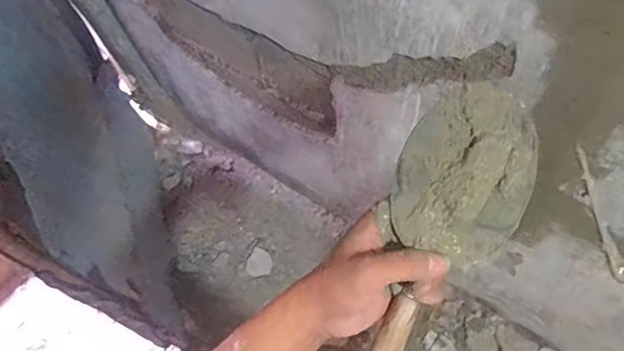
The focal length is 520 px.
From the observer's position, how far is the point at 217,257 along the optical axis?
1.615 metres

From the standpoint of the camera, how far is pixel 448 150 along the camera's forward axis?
1.405 ft

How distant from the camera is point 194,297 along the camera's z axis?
1.555 metres

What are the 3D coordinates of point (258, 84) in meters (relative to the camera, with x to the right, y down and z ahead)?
(-0.114, -0.203, 1.171)

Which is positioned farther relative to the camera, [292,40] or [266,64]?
[266,64]

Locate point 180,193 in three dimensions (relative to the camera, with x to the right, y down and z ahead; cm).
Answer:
(-41.1, 5.5, 172.1)

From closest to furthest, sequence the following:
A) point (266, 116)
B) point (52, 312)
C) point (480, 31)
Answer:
point (480, 31), point (266, 116), point (52, 312)

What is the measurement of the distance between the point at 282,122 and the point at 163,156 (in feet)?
2.141

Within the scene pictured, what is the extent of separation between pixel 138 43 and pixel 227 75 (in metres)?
0.373

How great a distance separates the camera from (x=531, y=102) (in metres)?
0.619

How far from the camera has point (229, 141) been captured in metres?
1.652

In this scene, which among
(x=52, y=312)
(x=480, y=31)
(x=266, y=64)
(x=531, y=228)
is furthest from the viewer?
(x=52, y=312)

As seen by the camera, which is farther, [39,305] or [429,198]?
[39,305]

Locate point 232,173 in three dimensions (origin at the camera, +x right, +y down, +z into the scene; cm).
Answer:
(-24.5, -0.8, 168.7)

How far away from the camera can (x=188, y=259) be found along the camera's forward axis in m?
1.606

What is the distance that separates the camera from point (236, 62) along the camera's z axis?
1.173 meters

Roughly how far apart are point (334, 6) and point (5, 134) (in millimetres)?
506

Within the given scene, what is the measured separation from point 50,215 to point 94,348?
0.920m

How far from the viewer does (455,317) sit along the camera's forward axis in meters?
1.390

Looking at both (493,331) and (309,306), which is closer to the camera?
(309,306)

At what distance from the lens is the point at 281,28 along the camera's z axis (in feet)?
2.982

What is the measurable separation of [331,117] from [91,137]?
588mm

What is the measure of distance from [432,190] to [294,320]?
5.91 inches
